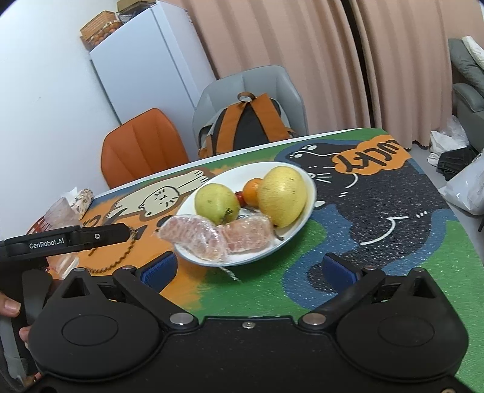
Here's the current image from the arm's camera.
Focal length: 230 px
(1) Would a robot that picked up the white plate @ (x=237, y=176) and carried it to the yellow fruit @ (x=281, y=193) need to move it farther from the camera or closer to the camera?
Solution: closer
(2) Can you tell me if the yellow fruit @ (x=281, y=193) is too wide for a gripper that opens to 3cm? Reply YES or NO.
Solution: YES
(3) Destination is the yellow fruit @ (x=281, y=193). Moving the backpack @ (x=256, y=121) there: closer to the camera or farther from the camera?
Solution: closer
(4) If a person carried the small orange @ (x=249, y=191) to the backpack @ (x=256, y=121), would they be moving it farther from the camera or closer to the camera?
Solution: farther
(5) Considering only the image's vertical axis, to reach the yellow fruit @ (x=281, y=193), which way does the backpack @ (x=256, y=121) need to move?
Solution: down
